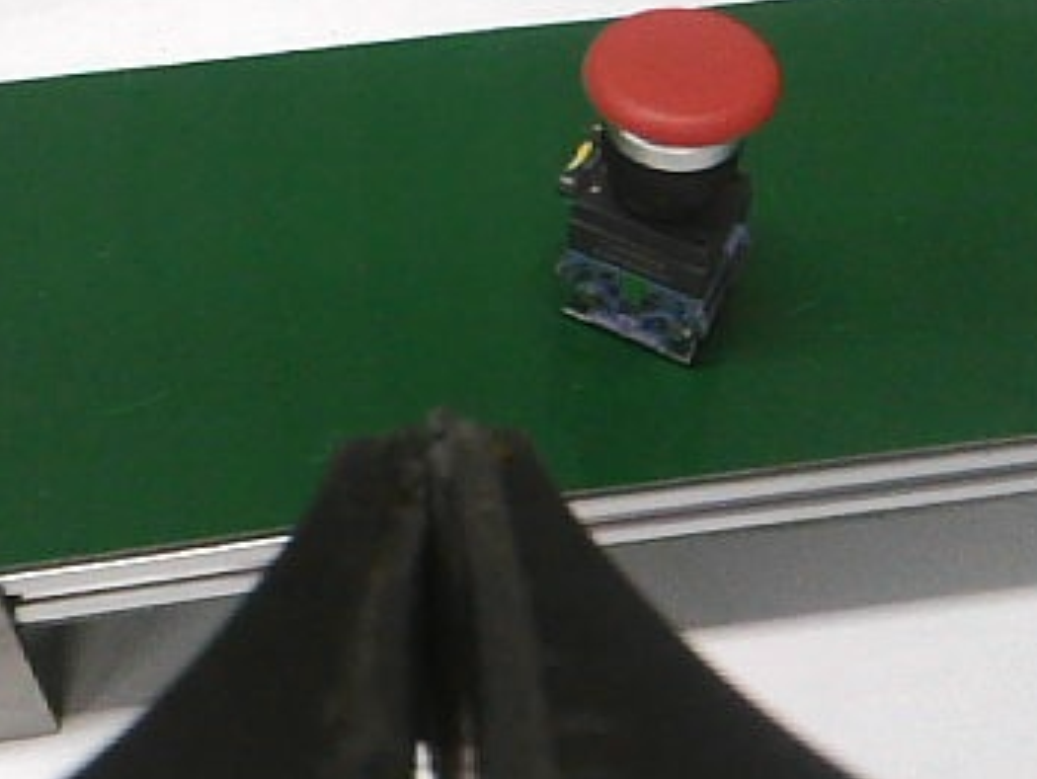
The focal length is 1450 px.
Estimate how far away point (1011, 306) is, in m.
0.334
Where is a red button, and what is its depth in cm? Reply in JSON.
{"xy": [671, 72], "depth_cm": 29.0}
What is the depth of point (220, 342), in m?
0.335
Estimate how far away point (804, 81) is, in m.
0.388
